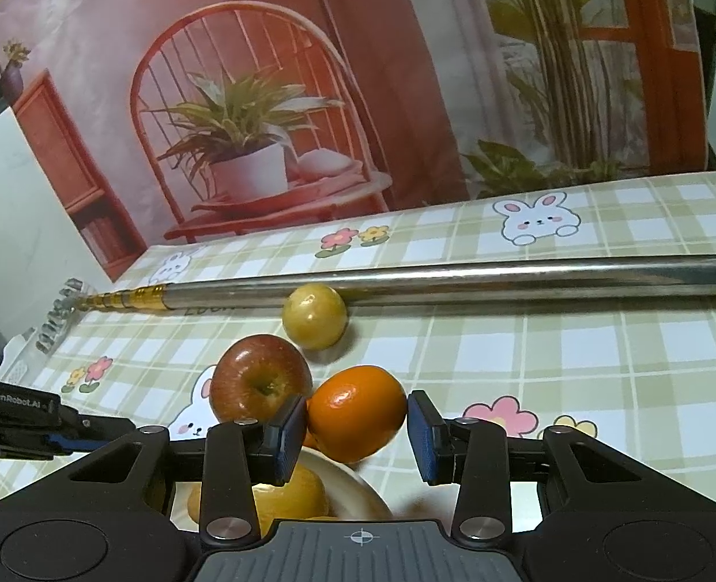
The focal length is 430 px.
range delta the point at (x=603, y=175) minus the point at (x=263, y=289)	0.167 meters
viewer distance to the point at (x=309, y=293)	0.312 meters
foreground pick, the point at (x=187, y=86) vs the point at (x=406, y=386)	The point at (x=406, y=386)
